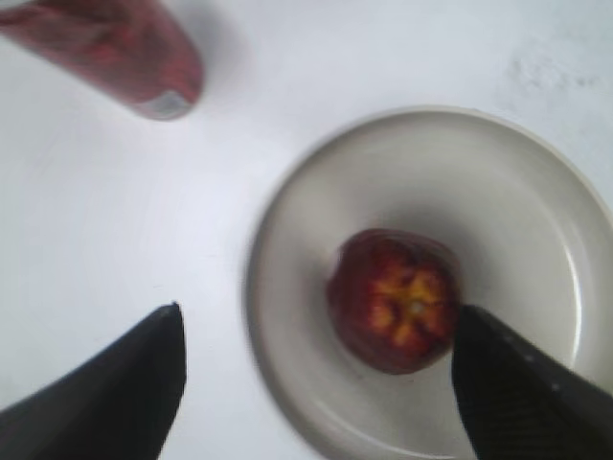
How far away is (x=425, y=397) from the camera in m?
0.272

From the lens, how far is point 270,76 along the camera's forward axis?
0.287 metres

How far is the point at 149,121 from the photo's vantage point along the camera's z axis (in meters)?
0.287

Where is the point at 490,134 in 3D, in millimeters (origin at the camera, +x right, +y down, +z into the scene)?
(100, -45, 261)

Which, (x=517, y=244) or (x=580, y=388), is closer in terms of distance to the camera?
(x=580, y=388)

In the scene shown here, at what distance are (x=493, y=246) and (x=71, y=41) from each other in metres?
0.235

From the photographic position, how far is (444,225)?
278mm

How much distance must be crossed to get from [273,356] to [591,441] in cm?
21.8

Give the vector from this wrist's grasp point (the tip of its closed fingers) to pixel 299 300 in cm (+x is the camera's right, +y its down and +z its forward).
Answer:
(-0.8, 1.6, 15.3)

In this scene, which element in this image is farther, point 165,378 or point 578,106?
point 578,106

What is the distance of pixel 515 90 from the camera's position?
285 mm

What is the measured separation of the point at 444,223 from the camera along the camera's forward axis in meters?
0.278

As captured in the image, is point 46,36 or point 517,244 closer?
point 46,36

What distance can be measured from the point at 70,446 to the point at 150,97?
7.95 inches

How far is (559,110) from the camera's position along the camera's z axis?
0.283m

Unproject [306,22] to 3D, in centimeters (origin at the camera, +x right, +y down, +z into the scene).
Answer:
(-0.2, -11.8, 28.6)

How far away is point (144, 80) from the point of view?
222 millimetres

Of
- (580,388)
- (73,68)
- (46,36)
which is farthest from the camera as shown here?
(73,68)

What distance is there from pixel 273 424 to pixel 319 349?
0.057m

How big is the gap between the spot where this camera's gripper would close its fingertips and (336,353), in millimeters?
162

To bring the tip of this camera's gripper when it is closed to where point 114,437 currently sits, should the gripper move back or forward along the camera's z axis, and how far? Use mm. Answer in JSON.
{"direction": "back", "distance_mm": 38}

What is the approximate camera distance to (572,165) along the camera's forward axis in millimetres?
260

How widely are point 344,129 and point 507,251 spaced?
12.0 cm

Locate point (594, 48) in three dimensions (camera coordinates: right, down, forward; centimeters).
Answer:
(17.0, -10.1, 28.3)

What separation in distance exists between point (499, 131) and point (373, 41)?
3.64 inches

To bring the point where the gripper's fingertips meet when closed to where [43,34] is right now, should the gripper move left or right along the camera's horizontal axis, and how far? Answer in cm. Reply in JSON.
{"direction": "left", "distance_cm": 9.3}

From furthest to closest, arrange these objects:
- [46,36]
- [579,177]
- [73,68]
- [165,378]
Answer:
[579,177], [73,68], [46,36], [165,378]
